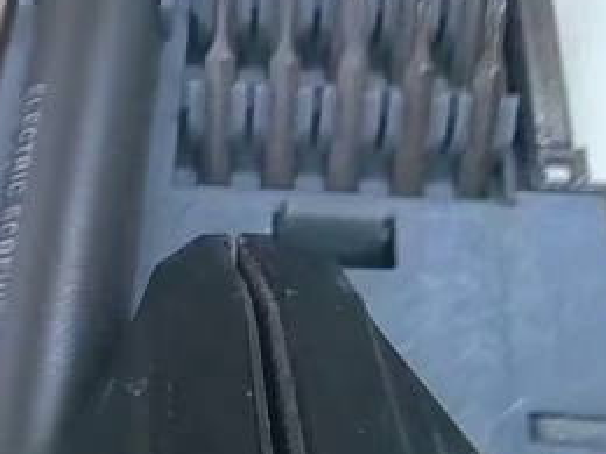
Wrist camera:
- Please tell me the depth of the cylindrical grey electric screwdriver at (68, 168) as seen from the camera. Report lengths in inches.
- Roughly 3.7 in from the viewpoint.
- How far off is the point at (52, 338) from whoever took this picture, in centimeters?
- The depth is 8.3 cm.
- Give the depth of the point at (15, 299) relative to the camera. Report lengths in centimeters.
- Roughly 8.6 cm.
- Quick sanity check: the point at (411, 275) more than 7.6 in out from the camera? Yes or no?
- No
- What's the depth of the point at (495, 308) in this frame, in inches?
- Roughly 4.1 in.
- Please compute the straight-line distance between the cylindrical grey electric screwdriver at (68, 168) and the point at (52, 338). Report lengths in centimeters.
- 1.9 cm
